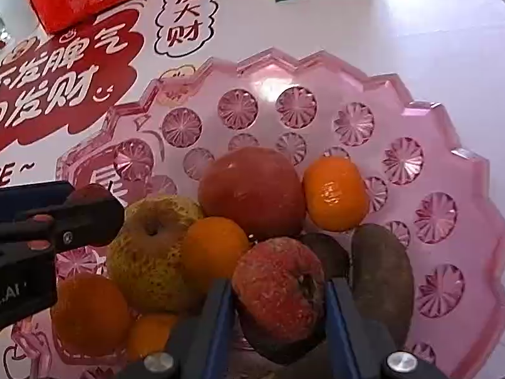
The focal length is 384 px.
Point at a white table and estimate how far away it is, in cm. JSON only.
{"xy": [495, 58], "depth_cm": 33.3}
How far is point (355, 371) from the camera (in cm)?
7.8
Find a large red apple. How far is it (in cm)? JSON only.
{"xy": [253, 189], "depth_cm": 20.9}
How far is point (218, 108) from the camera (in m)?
0.274
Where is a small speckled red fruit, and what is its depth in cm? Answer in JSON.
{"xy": [276, 291], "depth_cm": 11.0}
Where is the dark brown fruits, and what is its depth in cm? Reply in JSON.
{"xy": [383, 271], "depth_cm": 18.0}
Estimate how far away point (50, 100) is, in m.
0.411
